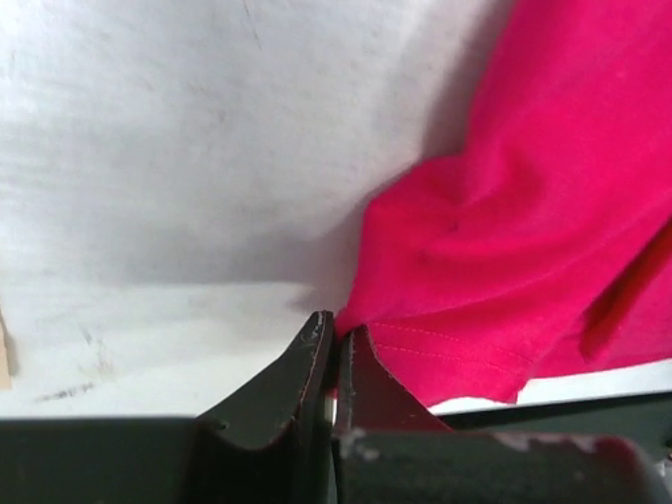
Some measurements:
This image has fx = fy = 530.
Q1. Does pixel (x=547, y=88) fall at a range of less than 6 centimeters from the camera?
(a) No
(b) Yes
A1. a

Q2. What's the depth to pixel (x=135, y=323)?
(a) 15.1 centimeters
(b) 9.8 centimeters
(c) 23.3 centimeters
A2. a

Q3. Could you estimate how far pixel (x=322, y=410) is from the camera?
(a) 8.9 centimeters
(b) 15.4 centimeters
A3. a

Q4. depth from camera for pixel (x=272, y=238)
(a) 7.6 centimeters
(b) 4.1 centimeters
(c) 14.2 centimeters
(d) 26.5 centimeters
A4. c

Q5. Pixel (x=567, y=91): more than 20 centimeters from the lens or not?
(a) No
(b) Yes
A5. a

